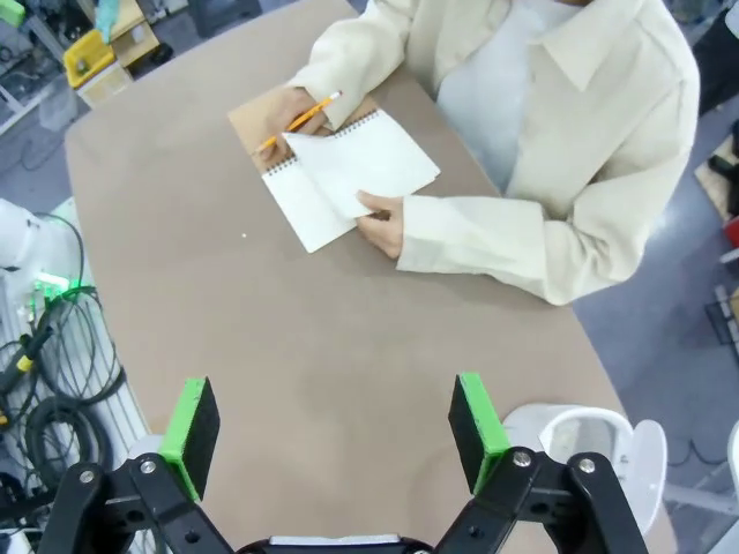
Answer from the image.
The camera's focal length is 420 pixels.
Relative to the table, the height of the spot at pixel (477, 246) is 75 millimetres.
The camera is 535 millimetres above the table.
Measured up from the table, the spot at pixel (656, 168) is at 200 millimetres.
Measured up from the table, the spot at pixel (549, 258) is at 68 millimetres.
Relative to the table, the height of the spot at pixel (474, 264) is 57 millimetres.
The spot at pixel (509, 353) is 0 millimetres above the table.
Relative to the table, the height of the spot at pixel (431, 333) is 0 millimetres.
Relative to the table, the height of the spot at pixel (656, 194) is 178 millimetres.
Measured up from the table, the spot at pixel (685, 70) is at 291 millimetres.
